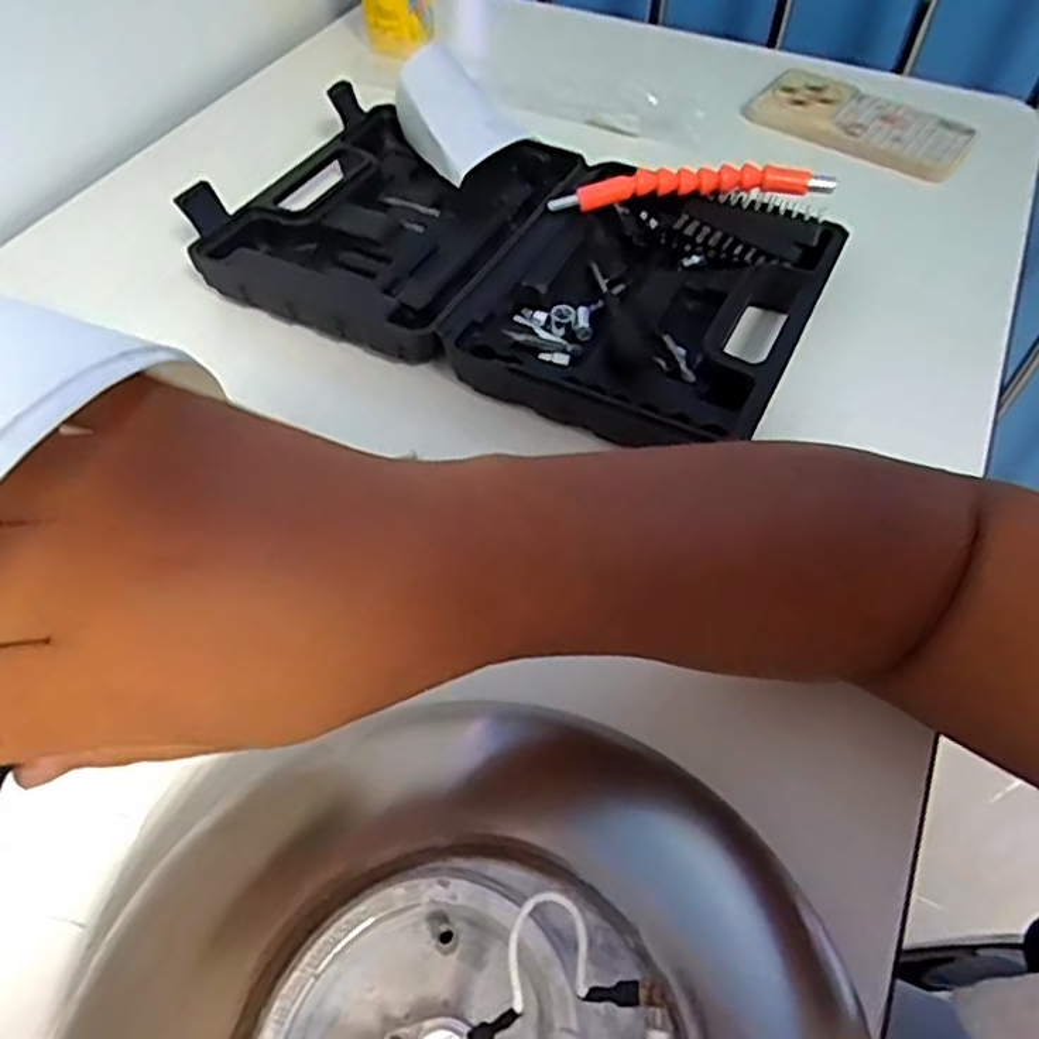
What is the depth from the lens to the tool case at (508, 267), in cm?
47.8
